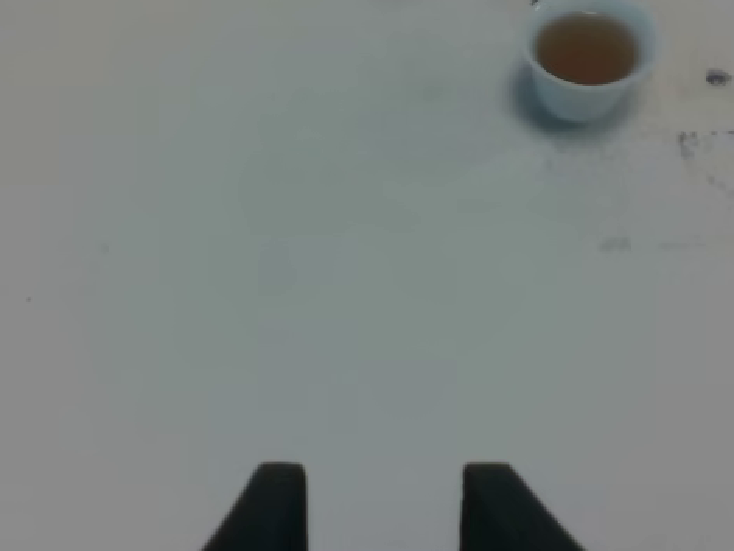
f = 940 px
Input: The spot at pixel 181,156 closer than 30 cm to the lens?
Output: No
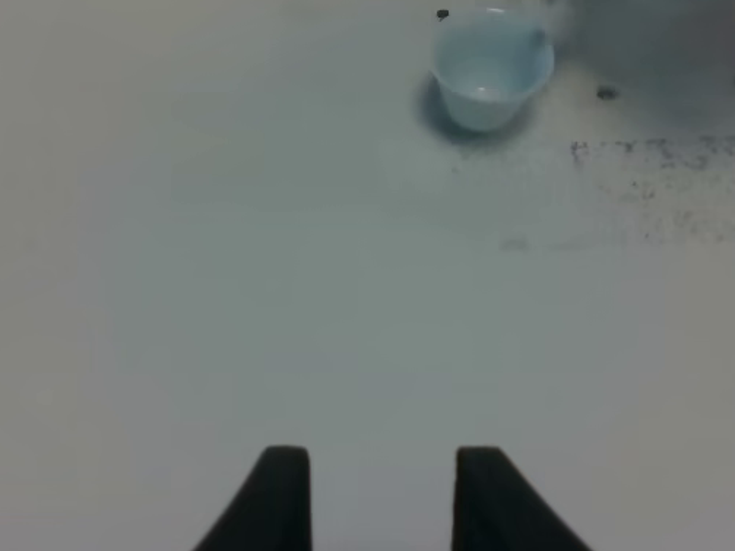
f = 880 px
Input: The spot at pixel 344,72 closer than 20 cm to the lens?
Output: No
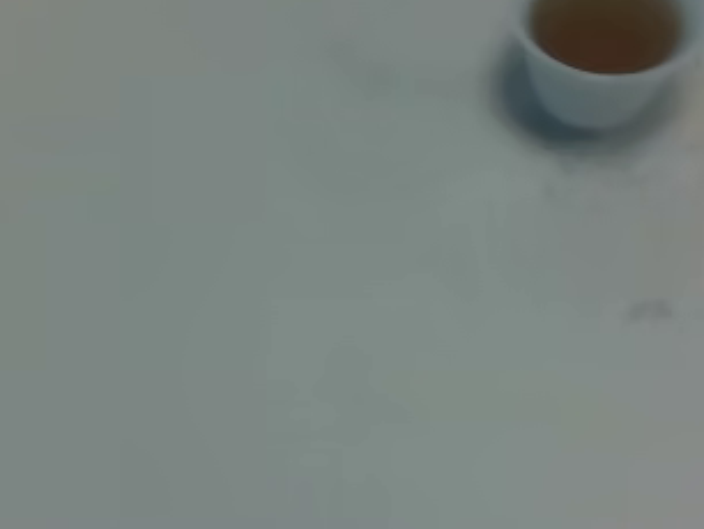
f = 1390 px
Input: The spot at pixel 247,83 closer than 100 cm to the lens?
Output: Yes
